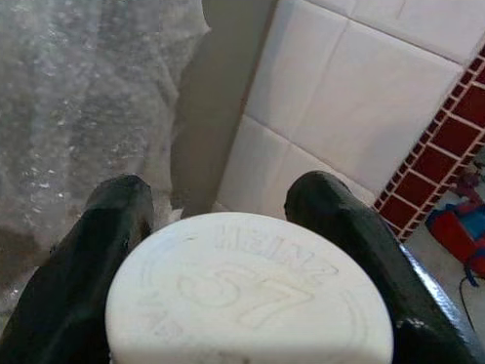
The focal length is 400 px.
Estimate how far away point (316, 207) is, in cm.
8.4
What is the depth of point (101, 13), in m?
0.27
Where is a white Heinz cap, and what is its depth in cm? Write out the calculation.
Position in the image: (236, 309)
Opposite edges: (106, 309), (385, 309)
Apparent span = 385 - 106 = 279 px
True span: about 4.0 cm
Distance from the camera = focal length * true span / apparent span = 400 * 4.0 / 279 = 5.7 cm
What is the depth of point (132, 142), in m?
0.34
